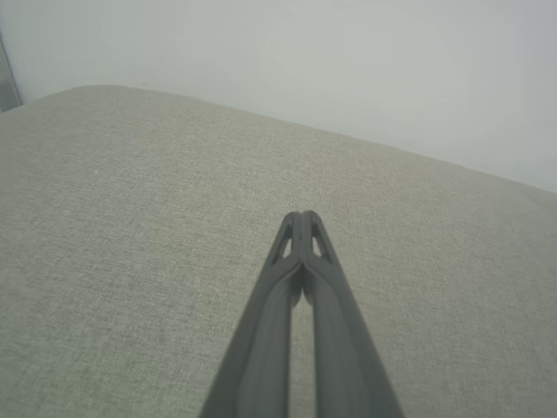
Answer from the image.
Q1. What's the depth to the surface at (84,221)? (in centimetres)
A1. Maybe 23.7 cm.

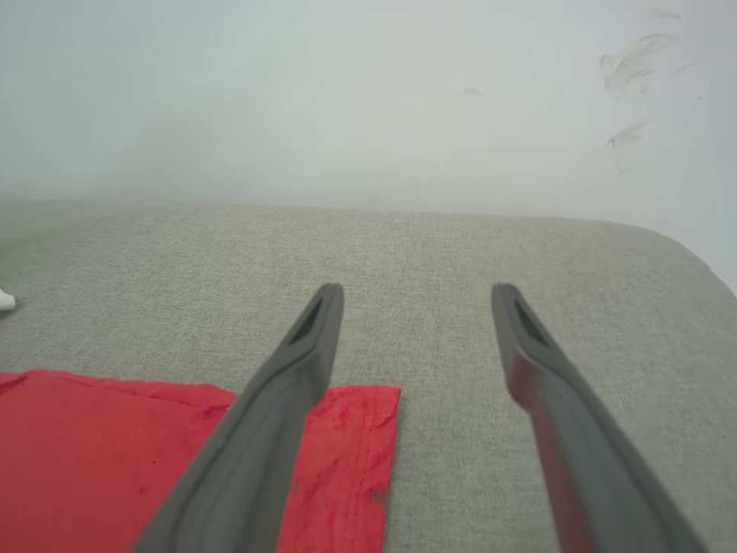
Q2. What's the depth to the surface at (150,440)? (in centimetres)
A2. Maybe 20.0 cm.

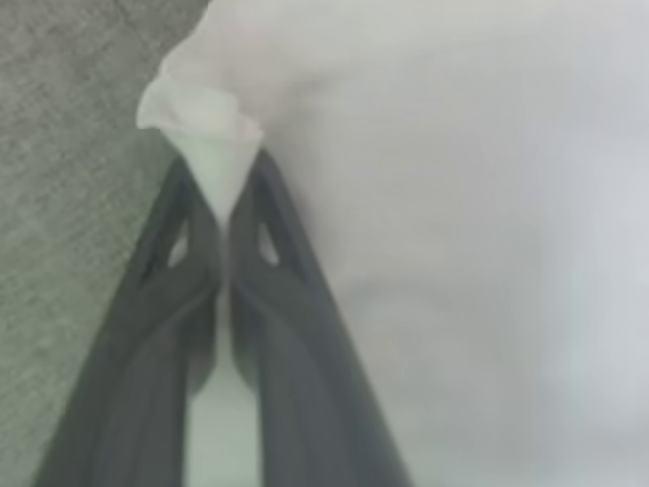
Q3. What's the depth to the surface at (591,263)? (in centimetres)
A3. Maybe 11.0 cm.

